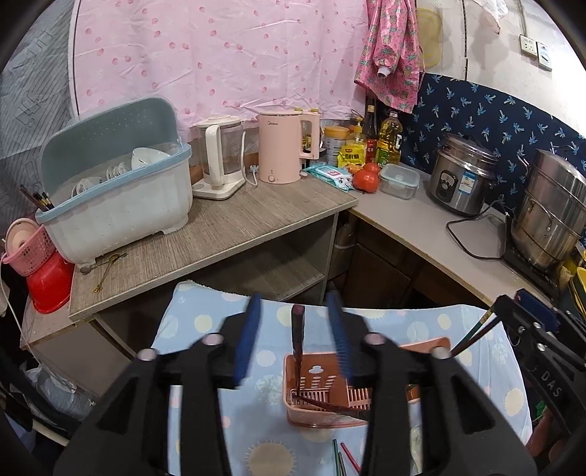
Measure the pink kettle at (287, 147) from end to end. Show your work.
True size ≈ 19.0 cm
Edge pixels: (258, 147), (319, 147)
Size in the image = 319 − 258 = 61 px
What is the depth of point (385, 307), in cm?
85.6
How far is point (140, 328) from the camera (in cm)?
60.4
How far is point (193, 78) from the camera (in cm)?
49.0
